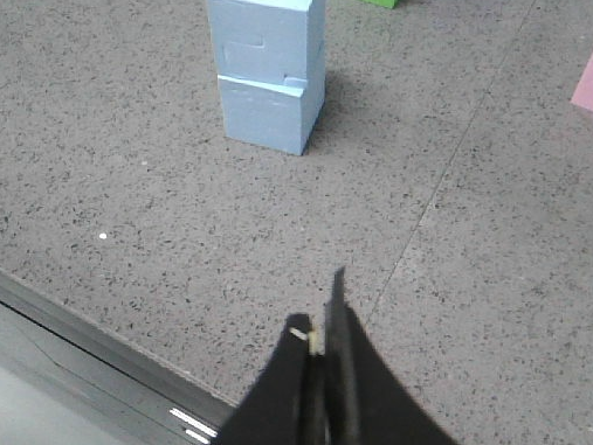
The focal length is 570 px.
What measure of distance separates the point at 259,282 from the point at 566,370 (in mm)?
186

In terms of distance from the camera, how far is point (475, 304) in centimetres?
35.3

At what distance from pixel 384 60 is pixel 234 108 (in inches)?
5.88

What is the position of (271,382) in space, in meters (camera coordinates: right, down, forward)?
(-0.004, 0.024, 0.087)

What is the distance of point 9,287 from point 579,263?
1.199ft

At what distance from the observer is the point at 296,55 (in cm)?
34.8

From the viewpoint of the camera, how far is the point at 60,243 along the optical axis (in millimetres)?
378

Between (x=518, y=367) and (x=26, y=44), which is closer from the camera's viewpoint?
(x=518, y=367)

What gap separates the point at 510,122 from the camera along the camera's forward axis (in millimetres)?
433

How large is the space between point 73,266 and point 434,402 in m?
0.232

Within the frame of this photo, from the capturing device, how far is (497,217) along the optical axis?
15.23 inches

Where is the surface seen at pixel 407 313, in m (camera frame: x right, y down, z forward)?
(0.067, 0.055, 0.350)

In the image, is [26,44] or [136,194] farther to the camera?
[26,44]

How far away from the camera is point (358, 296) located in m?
0.356

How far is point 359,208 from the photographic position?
1.285 ft

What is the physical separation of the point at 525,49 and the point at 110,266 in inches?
14.63

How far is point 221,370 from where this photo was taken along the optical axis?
33.2 centimetres

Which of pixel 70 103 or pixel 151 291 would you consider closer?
pixel 151 291

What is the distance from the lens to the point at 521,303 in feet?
1.158

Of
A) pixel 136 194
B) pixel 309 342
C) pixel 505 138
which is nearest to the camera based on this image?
pixel 309 342

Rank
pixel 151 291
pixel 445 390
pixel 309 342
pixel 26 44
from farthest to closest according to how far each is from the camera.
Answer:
pixel 26 44 → pixel 151 291 → pixel 445 390 → pixel 309 342

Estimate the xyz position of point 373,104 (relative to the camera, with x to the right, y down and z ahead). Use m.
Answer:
(0.060, -0.092, 0.444)

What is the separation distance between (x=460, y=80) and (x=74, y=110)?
0.303 meters
